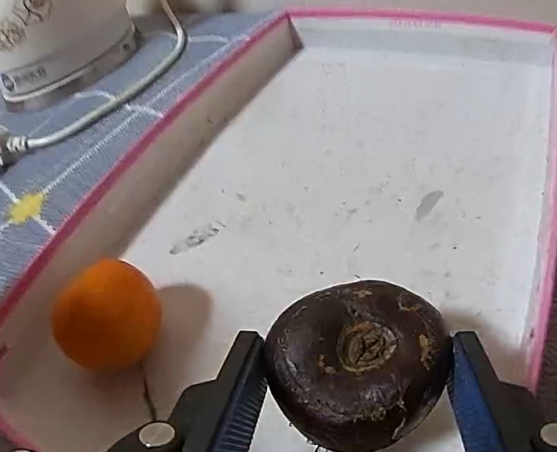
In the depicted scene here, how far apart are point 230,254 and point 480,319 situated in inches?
4.13

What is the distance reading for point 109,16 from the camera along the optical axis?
1.272ft

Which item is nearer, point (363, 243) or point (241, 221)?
point (363, 243)

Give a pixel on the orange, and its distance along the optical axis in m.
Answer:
(106, 314), 0.153 m

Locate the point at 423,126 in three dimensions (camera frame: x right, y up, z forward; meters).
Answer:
(0.074, 0.052, 0.237)

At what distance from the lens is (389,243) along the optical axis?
18.7 cm

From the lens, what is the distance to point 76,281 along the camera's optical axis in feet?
0.532

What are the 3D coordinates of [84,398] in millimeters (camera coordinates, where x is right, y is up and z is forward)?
(-77, -66, 169)

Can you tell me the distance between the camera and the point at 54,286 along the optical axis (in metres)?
0.197

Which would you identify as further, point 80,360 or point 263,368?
point 80,360

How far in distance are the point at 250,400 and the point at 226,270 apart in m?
0.099

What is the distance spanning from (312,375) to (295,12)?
0.285 m

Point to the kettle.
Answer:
(42,13)

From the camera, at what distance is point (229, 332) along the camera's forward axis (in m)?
0.176

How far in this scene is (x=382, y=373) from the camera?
0.104 metres

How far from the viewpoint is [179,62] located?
1.225ft

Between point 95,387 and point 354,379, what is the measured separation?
11.5cm

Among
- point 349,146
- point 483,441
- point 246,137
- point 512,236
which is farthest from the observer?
point 246,137

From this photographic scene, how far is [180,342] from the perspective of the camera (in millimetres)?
178

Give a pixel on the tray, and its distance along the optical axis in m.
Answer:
(554, 169), 0.159 m
